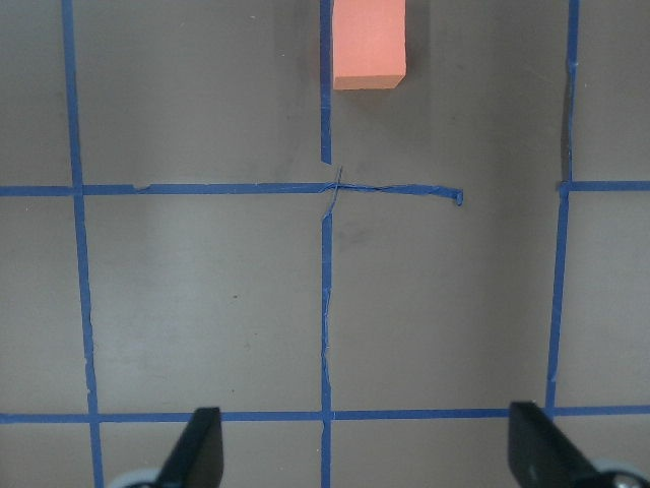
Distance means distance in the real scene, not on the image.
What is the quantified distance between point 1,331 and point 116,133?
23.9cm

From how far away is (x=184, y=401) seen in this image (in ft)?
1.639

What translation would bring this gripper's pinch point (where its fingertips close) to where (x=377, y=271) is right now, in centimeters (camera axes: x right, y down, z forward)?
(4.0, -3.1, 32.2)

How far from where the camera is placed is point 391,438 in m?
0.510

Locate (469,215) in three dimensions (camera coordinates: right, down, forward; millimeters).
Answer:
(144, -31, 475)

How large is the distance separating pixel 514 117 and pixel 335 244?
21.5cm

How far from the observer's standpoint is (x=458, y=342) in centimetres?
49.5

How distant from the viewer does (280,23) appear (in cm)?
44.6

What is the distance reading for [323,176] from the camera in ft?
1.534

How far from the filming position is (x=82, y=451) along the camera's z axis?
19.93 inches

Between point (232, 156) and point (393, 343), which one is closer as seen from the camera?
point (232, 156)

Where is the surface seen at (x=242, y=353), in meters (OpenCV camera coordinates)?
(-0.088, 0.113, 0.493)

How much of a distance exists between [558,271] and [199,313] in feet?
1.220

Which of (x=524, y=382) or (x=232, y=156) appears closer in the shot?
(x=232, y=156)

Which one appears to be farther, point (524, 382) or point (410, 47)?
point (524, 382)

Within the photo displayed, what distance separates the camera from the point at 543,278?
486 mm

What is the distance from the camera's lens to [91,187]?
46.5cm

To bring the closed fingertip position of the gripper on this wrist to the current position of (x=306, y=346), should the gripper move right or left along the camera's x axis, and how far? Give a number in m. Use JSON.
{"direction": "left", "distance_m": 0.033}

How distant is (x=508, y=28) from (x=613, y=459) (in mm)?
471

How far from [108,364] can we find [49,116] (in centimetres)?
25.5

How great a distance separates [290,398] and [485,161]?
0.316 metres

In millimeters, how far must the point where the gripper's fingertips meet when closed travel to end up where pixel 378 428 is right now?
377

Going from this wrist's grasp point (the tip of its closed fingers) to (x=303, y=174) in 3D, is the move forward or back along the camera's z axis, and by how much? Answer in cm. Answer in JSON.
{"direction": "forward", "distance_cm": 30.6}

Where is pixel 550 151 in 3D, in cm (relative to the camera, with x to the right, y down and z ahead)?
(22.3, -9.3, 46.7)

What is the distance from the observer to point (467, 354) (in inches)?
19.58
